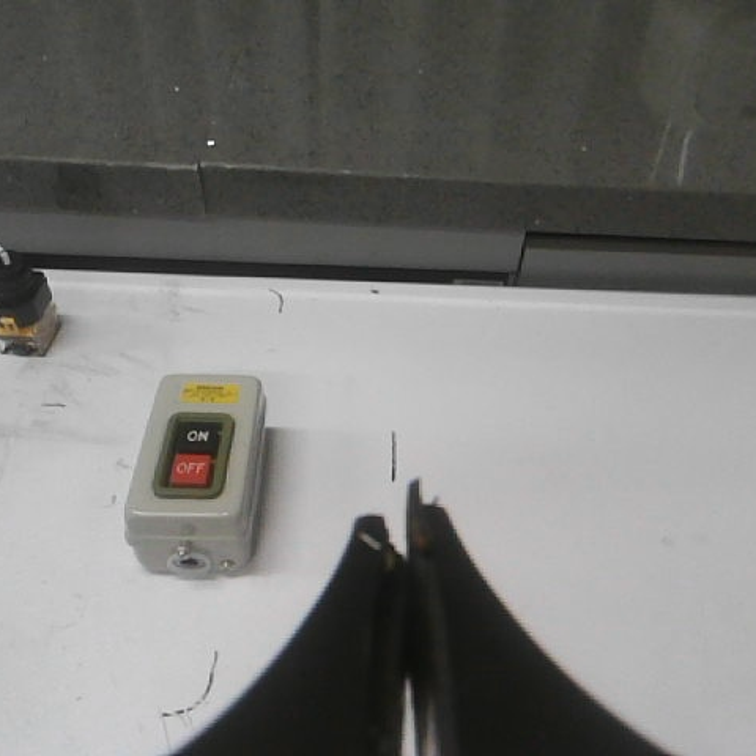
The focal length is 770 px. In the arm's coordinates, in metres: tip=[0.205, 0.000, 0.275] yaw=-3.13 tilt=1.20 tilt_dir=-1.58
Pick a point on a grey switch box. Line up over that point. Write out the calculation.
Grey switch box: pixel (192, 507)
Going straight down, the gripper lands: below the picture
Offset right in the picture ≈ -0.091 m
Offset up in the picture ≈ 0.159 m
Picture right, in the arm's axes = (cos(yaw), sin(yaw)) = (cos(-3.13), sin(-3.13)) = (-1.000, -0.012)
Picture up, in the arm's axes = (-sin(yaw), cos(yaw)) = (0.012, -1.000)
Move = offset right * picture right + offset up * picture up = -0.091 * (-1.000, -0.012) + 0.159 * (0.012, -1.000) = (0.093, -0.158) m
Goal = tip + move = (0.205, 0.000) + (0.093, -0.158) = (0.298, -0.158) m
Length of the move = sqrt(0.093^2 + (-0.158)^2) = 0.183 m
Lined up before the move (within 0.02 m)? 0.183 >= 0.02, so no
